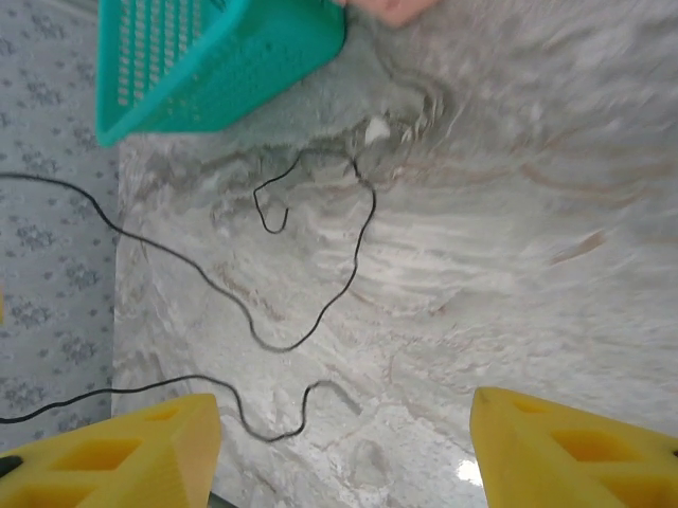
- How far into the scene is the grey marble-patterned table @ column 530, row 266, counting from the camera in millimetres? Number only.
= 202
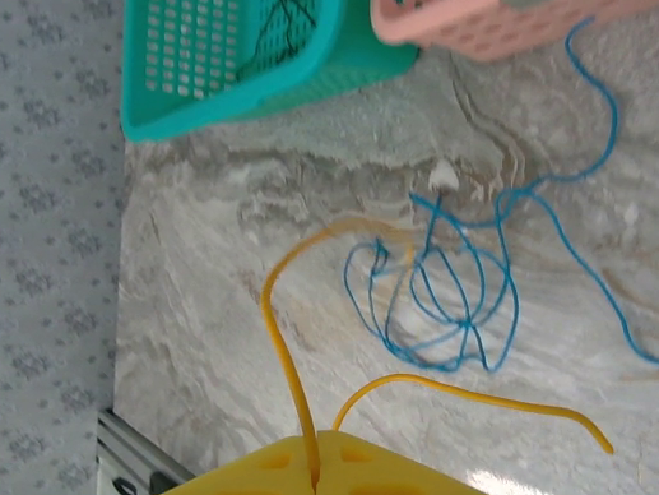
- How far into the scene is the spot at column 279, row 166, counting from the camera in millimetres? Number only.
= 424
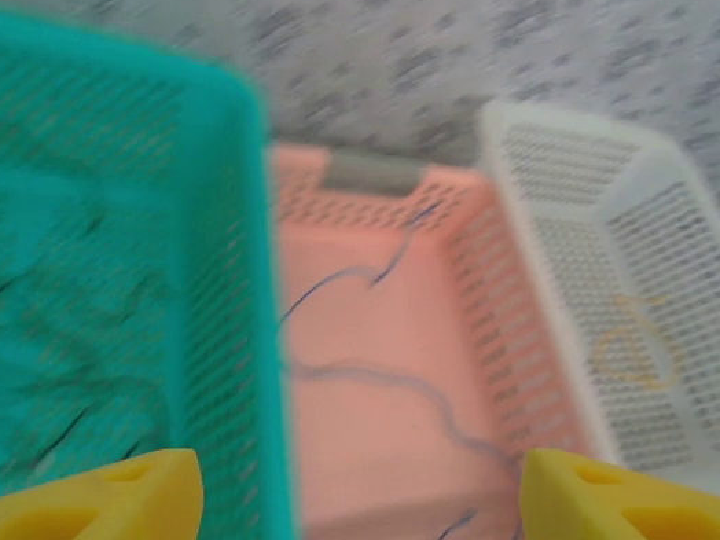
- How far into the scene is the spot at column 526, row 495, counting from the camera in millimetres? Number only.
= 92
